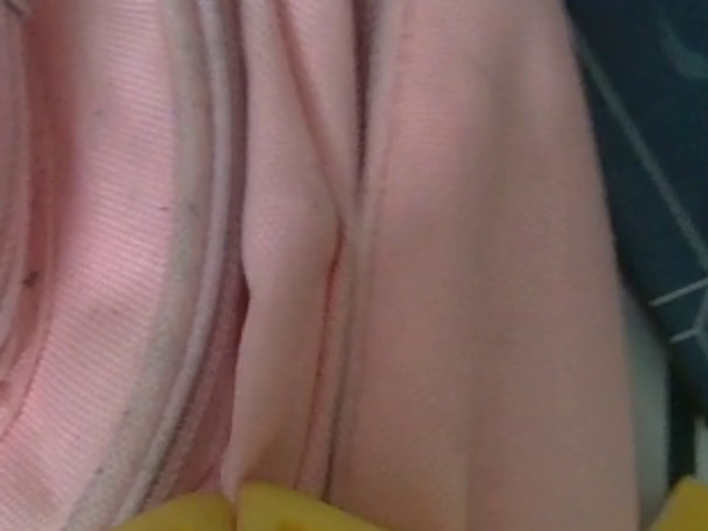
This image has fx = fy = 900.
Q: How much more distant from the viewpoint is the spot at pixel [647, 429] than the spot at pixel [206, 108] in m? Answer in a sentence.
A: Along the viewing axis, the spot at pixel [647, 429] lies beyond the spot at pixel [206, 108] by 0.036 meters.
Q: Find the real distance, not the image one, between the spot at pixel [206, 108] and the spot at pixel [344, 183]. I need it in m. Answer in a sentence.
A: Measured point to point, the spot at pixel [206, 108] and the spot at pixel [344, 183] are 0.018 meters apart.
Q: For this image, determine the depth of the spot at pixel [410, 108]. I need it in m. Answer in a sentence.
A: Seen from the camera, the spot at pixel [410, 108] lies at a depth of 0.103 meters.
Q: How much distance separates the camera from the spot at pixel [69, 33] in m? Answer in a sentence.
A: The z-distance from the camera to the spot at pixel [69, 33] is 0.107 meters.
Q: Give me the depth of the spot at pixel [126, 83]. I need it in m. Answer in a sentence.
A: The distance between the lens and the spot at pixel [126, 83] is 0.104 meters.
Q: is the camera less than 0.06 meters away from the spot at pixel [344, 183]
Answer yes or no.
A: no
Q: what's the real distance the spot at pixel [647, 429] to the spot at pixel [410, 108]
I need it in m. Answer in a sentence.
A: The segment joining the spot at pixel [647, 429] and the spot at pixel [410, 108] has a length of 0.064 meters.
